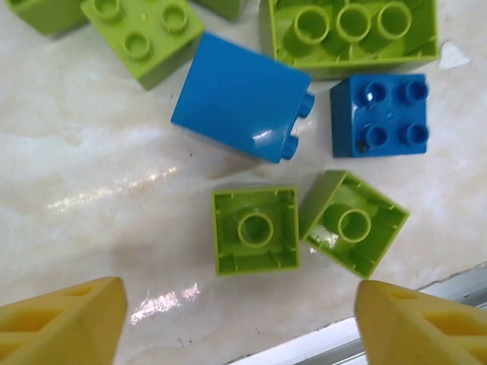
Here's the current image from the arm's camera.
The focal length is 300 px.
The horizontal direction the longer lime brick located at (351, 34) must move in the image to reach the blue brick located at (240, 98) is left.
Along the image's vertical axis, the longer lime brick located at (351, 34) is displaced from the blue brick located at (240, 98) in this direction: up.
